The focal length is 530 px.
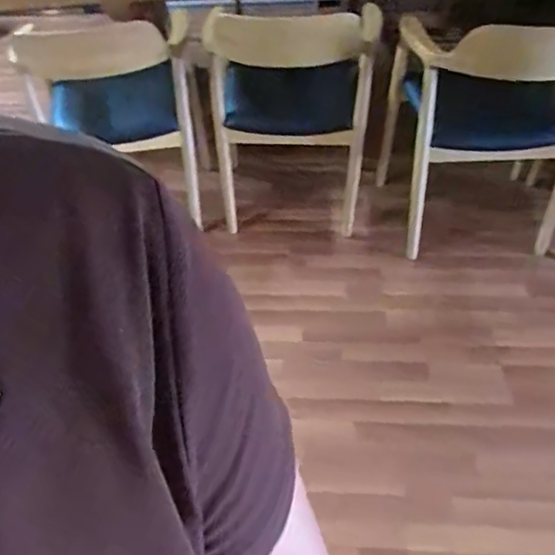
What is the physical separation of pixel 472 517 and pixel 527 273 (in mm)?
823

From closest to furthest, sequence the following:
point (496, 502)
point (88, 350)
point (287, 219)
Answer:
1. point (88, 350)
2. point (496, 502)
3. point (287, 219)

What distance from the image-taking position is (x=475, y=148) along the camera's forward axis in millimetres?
1580

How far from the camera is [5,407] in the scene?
14.5 cm

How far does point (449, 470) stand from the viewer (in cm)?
133.7

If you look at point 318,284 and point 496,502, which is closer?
point 496,502

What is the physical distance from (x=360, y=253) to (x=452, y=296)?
1.106 feet

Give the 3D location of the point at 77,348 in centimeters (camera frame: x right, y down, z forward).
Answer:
(-5.8, 2.1, 15.2)

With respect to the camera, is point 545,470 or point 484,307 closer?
point 545,470

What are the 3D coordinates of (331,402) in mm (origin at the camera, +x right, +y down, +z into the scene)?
(147, 343, 1461)

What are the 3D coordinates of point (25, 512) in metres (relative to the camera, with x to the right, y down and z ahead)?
(-0.070, 0.066, 0.146)

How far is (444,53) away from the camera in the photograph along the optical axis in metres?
1.412

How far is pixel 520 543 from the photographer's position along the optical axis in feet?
3.974

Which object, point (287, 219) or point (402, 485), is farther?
point (287, 219)

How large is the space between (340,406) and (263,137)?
880mm

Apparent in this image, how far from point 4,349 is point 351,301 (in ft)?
5.181

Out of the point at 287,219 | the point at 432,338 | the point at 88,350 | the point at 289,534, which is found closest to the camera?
the point at 88,350

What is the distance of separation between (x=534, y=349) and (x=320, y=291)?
0.641 m

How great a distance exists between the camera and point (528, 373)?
4.918 ft

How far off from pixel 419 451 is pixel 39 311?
1.365 m

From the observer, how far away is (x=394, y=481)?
1315mm

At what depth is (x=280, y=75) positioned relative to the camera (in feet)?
5.742

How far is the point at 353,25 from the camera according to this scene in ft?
4.428
